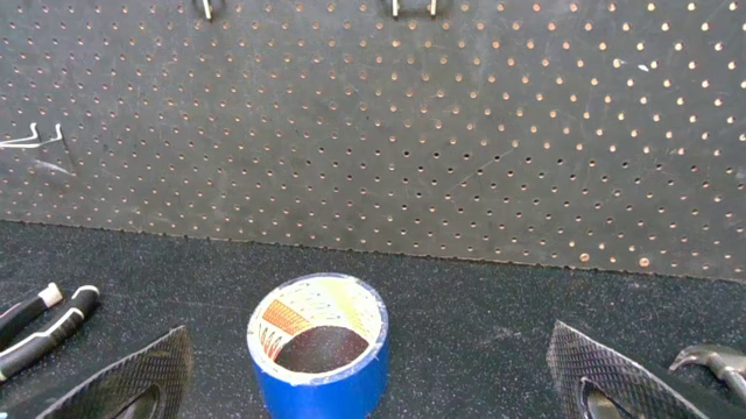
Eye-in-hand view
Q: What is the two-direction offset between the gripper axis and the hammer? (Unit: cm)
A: It needs 23.8 centimetres right and 13.6 centimetres down.
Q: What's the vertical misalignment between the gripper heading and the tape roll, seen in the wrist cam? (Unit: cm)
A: It's 14.8 centimetres down.
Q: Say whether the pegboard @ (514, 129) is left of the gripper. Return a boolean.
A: False
